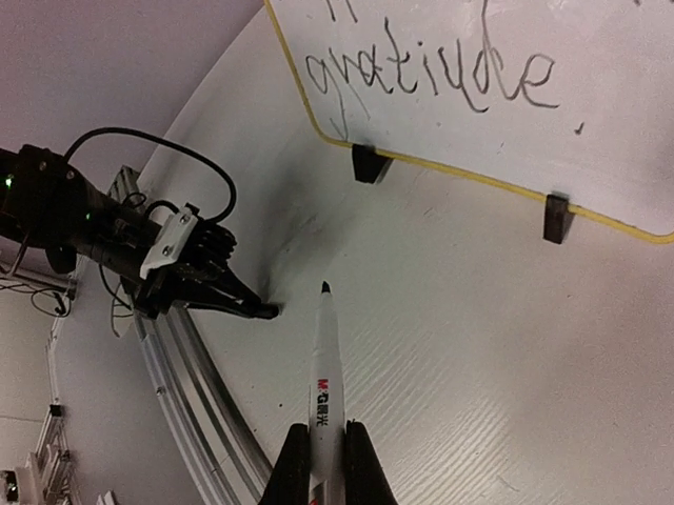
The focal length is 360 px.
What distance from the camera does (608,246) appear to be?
0.18 meters

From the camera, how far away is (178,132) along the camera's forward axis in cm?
58.3

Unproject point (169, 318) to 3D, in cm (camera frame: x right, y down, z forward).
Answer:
(-19.6, 7.8, 41.2)

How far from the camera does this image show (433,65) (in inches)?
7.26

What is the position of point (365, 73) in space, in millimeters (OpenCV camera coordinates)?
(25, -123, 225)

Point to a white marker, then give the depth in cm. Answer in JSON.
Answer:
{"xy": [325, 368], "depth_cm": 10.5}

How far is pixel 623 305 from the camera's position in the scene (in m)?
0.17

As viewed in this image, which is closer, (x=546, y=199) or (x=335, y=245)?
(x=546, y=199)

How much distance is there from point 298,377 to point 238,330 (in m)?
0.09

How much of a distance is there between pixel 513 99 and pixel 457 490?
23.9cm

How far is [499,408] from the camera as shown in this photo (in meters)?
0.20

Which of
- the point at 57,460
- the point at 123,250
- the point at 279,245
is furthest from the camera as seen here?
the point at 57,460

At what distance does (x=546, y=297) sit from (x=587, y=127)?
0.11 metres

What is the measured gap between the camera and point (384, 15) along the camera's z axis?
0.18 metres

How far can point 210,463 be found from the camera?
30.6cm

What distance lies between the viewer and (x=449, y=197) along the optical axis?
0.26m

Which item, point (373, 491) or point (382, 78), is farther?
point (382, 78)

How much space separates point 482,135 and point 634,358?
0.542 ft
